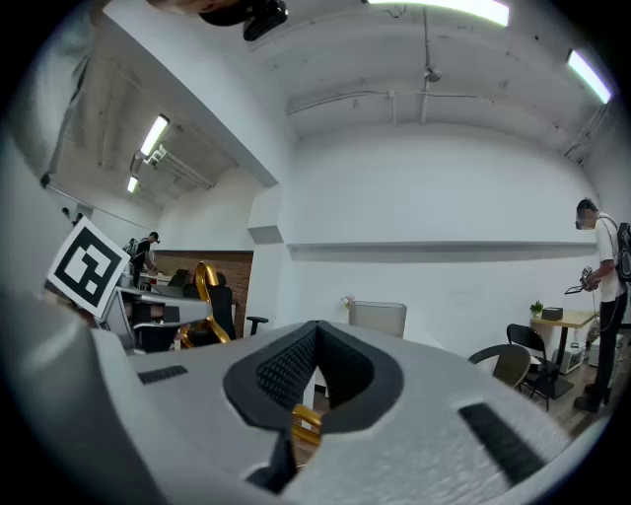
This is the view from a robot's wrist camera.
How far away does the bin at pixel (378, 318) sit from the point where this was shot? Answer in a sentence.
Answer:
Seen from the camera, the bin at pixel (378, 318) lies at a depth of 0.79 m.
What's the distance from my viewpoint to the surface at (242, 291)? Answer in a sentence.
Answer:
The camera sees the surface at (242, 291) at a depth of 1.74 m.
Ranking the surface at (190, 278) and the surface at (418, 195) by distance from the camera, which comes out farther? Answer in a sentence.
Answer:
Of the surface at (190, 278) and the surface at (418, 195), the one with the larger depth is the surface at (190, 278).
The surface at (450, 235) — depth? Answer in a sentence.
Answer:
The distance from the camera to the surface at (450, 235) comes out to 0.97 m.
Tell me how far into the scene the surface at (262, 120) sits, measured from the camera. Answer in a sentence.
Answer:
The camera depth at the surface at (262, 120) is 1.23 m.
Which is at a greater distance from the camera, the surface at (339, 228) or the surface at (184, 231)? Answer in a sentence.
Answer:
Of the surface at (339, 228) and the surface at (184, 231), the one sitting further away is the surface at (184, 231).
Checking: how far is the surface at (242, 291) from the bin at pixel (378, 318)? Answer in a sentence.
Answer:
A string stretched from the surface at (242, 291) to the bin at pixel (378, 318) would measure 1.64 m.
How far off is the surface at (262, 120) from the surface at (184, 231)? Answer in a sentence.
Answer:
The surface at (184, 231) and the surface at (262, 120) sit about 2.91 m from each other.
